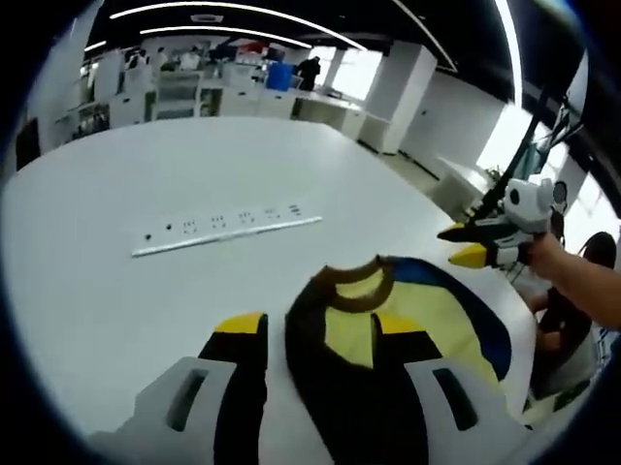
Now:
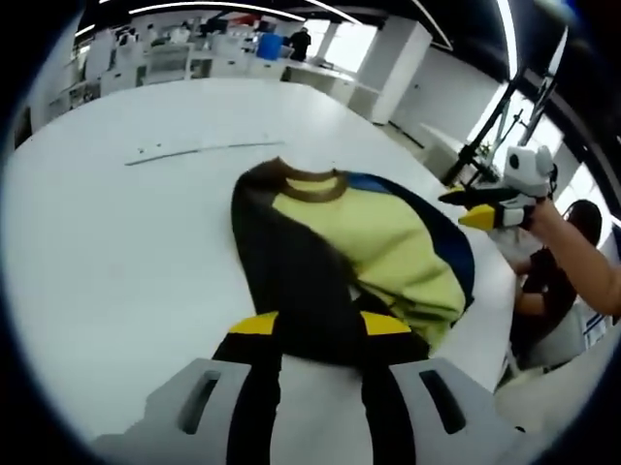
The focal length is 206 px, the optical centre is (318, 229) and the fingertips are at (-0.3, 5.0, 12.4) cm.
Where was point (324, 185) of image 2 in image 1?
[372, 283]
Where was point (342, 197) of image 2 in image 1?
[390, 296]
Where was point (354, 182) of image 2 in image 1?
[400, 273]
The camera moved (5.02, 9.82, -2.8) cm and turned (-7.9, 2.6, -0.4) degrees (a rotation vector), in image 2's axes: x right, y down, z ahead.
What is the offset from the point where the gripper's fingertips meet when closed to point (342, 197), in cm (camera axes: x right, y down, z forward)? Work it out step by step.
Match in image 1: (390, 296)
Lens distortion: too large to triangulate
Depth ≈ 27.6 cm
Right of the camera ≈ 3.1 cm
Down from the camera ≈ -4.4 cm
Offset = (right, down, depth) - fingertips = (3.1, -4.4, 27.6) - (-0.3, 5.0, 12.4) = (3.4, -9.4, 15.2) cm
Would closing now pinch that exact spot? no
